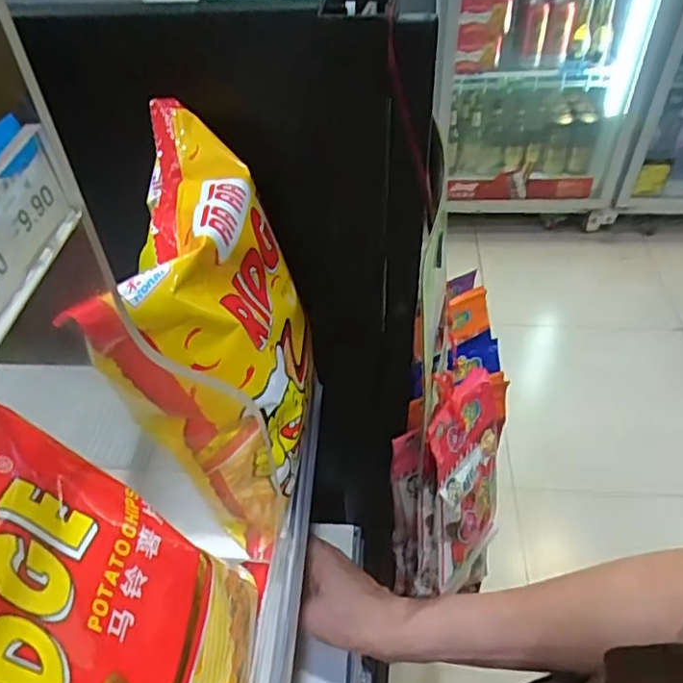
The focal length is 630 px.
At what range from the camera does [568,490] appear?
5.629 ft

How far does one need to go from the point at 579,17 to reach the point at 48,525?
2075mm

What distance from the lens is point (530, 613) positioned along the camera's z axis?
0.437 m

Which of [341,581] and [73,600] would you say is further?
[341,581]

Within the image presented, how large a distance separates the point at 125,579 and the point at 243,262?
149mm

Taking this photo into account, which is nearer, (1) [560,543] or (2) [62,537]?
(2) [62,537]

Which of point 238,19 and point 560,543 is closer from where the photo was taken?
point 238,19

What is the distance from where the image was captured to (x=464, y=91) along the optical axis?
2.276 m

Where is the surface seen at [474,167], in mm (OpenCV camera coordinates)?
(461, -602, 2185)

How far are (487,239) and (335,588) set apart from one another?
1933 millimetres

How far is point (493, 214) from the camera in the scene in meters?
2.375

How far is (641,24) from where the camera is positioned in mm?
1947

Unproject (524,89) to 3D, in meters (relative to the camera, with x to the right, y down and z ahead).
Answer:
(0.642, -0.884, 2.216)

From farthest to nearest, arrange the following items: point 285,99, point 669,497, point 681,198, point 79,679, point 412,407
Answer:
point 681,198 > point 669,497 > point 412,407 > point 285,99 > point 79,679

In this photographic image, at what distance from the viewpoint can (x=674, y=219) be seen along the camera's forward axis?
7.849ft

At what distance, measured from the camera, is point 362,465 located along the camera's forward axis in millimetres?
702

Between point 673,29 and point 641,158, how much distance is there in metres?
0.575

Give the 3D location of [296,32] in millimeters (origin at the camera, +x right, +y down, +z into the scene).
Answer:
(-21, -141, 284)

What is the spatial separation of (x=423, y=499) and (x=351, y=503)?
0.967 ft

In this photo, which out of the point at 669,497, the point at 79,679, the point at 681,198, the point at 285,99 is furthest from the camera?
the point at 681,198

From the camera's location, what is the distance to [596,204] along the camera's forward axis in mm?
2313

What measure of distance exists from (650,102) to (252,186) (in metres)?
1.995

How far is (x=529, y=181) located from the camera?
2.291m
